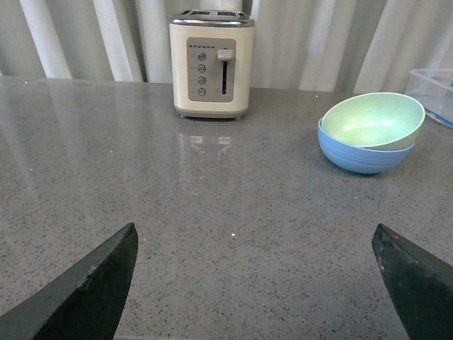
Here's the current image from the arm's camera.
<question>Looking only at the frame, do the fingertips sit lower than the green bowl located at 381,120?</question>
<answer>Yes.</answer>
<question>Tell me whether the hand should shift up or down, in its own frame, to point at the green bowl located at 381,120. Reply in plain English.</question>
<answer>To aim directly at the green bowl located at 381,120, the end effector must shift, in its own frame, down.</answer>
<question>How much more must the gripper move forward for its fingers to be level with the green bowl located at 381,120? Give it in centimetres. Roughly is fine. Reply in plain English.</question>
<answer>Along the tool axis, the green bowl located at 381,120 sits beyond the tool tip by 36 cm.</answer>
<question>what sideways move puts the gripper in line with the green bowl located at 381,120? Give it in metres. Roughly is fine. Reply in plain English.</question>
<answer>Laterally, the green bowl located at 381,120 lies away from the gripper tips by 0.24 m right.</answer>
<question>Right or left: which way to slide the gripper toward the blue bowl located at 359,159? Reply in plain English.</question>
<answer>To center on the blue bowl located at 359,159, the arm must translate right.</answer>
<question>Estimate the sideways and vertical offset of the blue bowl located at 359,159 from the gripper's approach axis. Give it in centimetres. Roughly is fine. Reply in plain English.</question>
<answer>The in-plane displacement from the gripper axis to the blue bowl located at 359,159 amounts to 18 cm right and 11 cm down.</answer>
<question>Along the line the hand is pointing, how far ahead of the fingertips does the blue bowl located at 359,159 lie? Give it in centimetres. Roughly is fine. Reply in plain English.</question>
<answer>The remaining forward travel before the fingers are even with the blue bowl located at 359,159 is 28 cm.</answer>
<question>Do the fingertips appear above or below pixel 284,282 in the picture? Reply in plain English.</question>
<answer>The fingertips appear above pixel 284,282 in the picture.</answer>
